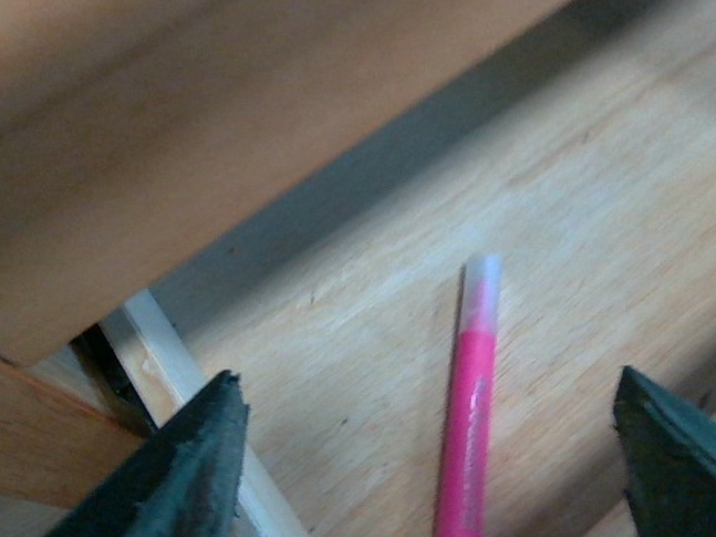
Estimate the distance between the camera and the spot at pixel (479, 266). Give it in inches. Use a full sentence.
The spot at pixel (479, 266) is at a depth of 10.8 inches.

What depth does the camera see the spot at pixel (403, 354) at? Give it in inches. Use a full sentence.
Relative to the camera, the spot at pixel (403, 354) sits at a depth of 10.4 inches.

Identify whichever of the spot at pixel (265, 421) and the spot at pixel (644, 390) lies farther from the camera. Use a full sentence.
Checking the spot at pixel (265, 421) against the spot at pixel (644, 390), the farther from the camera turns out to be the spot at pixel (265, 421).

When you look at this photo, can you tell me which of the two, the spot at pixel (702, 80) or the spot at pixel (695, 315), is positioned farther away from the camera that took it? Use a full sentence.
From the camera's viewpoint, the farther of the spot at pixel (702, 80) and the spot at pixel (695, 315) is the spot at pixel (702, 80).

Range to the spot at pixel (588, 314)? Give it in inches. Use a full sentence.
The spot at pixel (588, 314) has a depth from the camera of 10.6 inches.

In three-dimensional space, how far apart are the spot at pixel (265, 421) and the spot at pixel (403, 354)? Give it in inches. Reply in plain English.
Straight-line distance, the spot at pixel (265, 421) to the spot at pixel (403, 354): 2.6 inches.

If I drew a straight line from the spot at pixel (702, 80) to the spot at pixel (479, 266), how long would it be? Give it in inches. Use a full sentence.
Measured point to point, the spot at pixel (702, 80) and the spot at pixel (479, 266) are 7.0 inches apart.

